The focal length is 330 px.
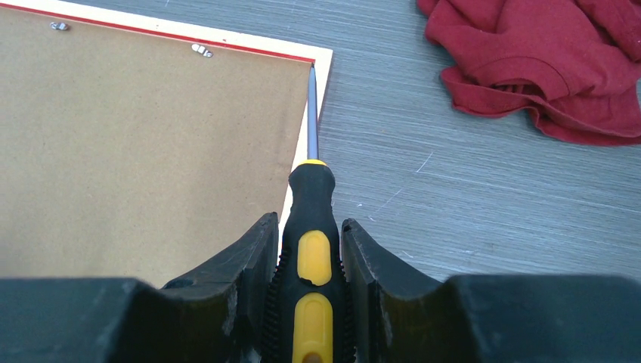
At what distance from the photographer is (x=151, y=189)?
12.47 inches

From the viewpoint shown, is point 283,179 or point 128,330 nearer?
point 128,330

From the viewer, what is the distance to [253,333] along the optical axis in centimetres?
9.1

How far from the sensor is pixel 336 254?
0.122 m

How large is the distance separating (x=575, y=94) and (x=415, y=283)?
0.351 m

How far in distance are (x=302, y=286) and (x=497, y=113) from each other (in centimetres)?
30.4

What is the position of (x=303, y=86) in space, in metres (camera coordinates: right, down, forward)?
(-0.014, -0.104, 0.344)

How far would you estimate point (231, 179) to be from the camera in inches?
12.64

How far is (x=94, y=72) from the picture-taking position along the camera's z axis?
34.3 cm

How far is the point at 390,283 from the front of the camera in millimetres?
75

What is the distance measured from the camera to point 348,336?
10.5cm

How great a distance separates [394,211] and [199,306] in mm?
291

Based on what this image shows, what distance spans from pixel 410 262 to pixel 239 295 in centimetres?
26.7

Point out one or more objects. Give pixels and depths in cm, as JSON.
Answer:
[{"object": "screwdriver", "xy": [310, 190], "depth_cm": 14.0}]

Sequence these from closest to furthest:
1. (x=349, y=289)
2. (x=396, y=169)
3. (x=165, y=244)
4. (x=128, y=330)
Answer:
(x=128, y=330) < (x=349, y=289) < (x=165, y=244) < (x=396, y=169)

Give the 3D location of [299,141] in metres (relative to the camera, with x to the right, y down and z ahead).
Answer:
(-0.017, -0.044, 0.331)

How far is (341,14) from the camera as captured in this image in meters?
0.373

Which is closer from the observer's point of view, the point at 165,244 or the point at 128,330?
the point at 128,330
